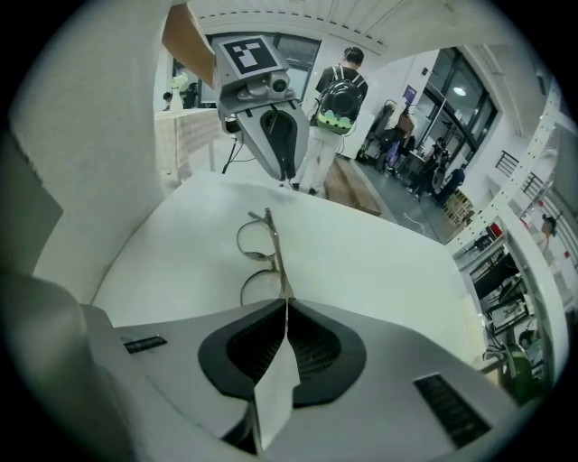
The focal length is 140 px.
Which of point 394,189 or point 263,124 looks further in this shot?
point 394,189

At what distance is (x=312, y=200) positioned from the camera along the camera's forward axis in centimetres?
25.7

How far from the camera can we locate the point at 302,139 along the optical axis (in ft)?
0.535

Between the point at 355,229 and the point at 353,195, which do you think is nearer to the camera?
the point at 355,229

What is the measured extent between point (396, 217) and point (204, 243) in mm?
1948

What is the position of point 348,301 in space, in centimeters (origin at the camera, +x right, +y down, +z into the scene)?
(7.0, 8.6, 14.6)

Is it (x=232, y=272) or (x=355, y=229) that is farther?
(x=355, y=229)

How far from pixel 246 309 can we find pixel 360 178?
2540mm

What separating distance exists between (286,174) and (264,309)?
0.151 meters

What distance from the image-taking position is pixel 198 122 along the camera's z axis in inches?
30.17

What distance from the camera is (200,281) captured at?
12.3 cm

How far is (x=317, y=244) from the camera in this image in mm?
192

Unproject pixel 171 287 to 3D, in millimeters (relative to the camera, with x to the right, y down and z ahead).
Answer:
(-123, 59, 109)

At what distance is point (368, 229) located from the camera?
246 millimetres

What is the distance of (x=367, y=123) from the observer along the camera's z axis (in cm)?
198.8

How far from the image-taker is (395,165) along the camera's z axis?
2.732 m

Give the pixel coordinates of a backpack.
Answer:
(336, 95)

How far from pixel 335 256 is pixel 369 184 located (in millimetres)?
2225
